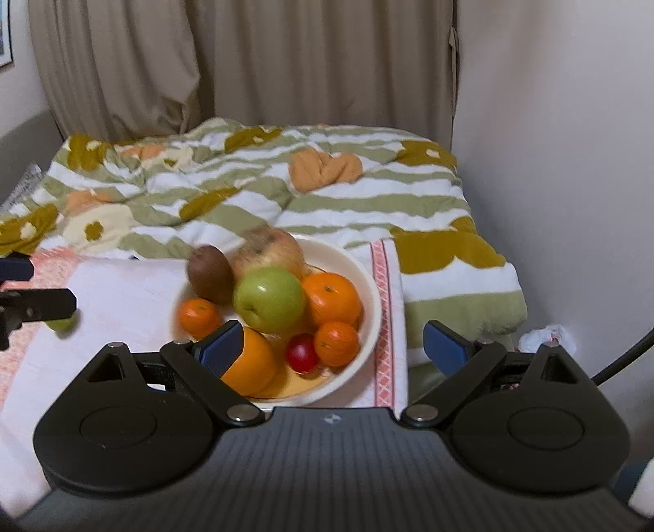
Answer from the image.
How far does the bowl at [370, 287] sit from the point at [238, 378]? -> roughly 5.6 in
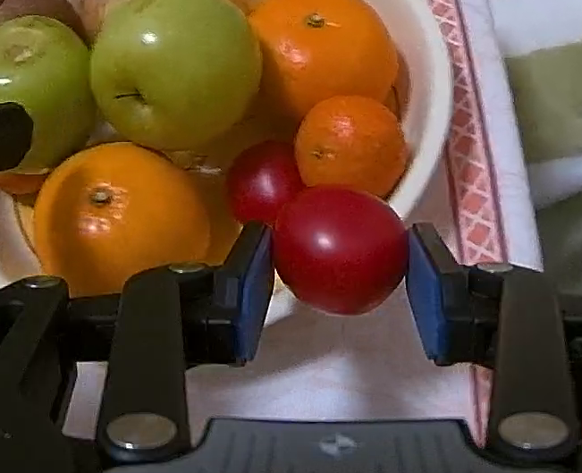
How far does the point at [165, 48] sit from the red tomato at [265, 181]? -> roughly 2.2 in
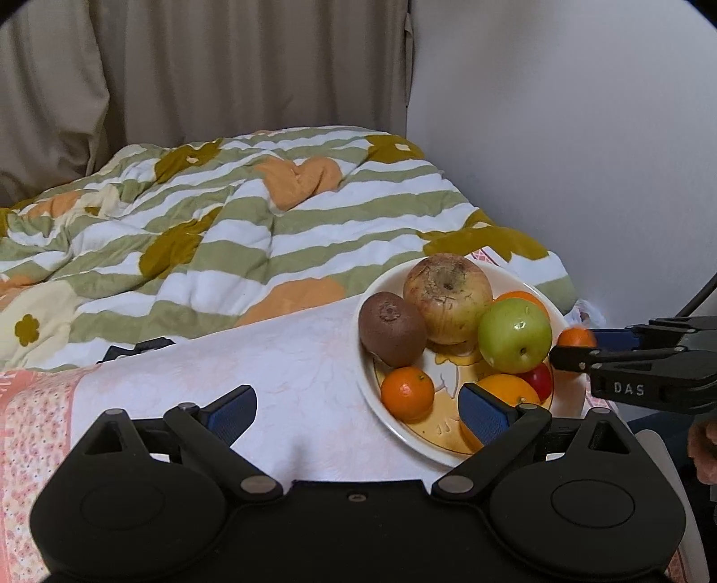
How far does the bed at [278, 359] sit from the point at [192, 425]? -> roughly 7.0 in
